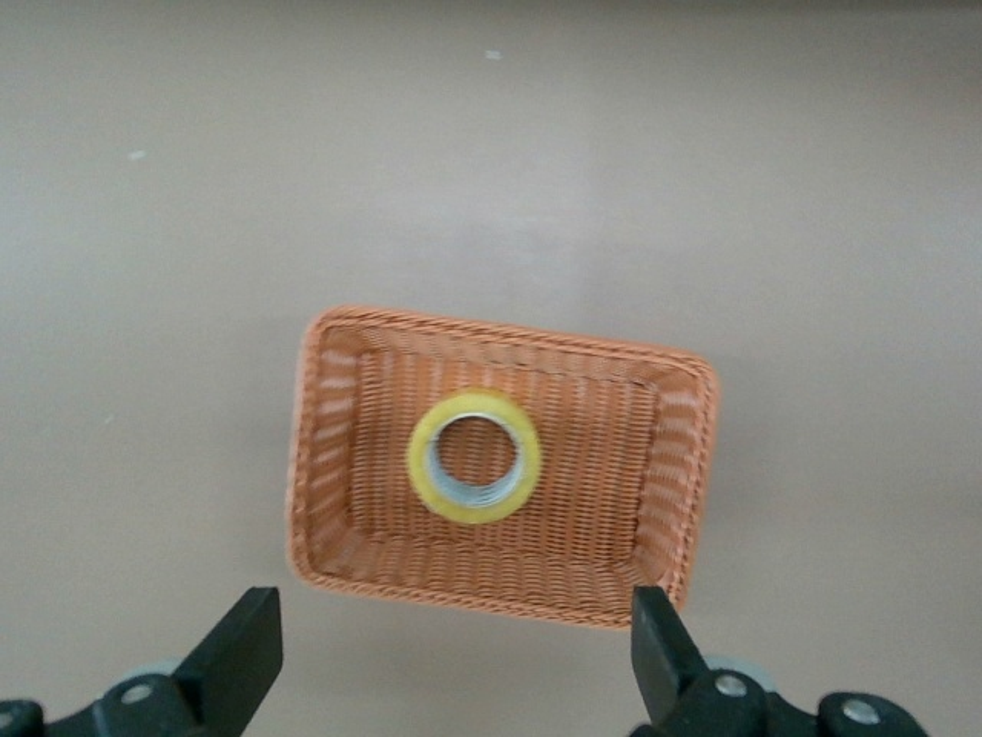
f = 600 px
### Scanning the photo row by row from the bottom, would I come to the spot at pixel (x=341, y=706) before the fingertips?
yes

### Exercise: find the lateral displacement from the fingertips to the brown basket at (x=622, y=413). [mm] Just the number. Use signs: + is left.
-128

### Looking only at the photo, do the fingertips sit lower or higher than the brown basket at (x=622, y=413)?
lower

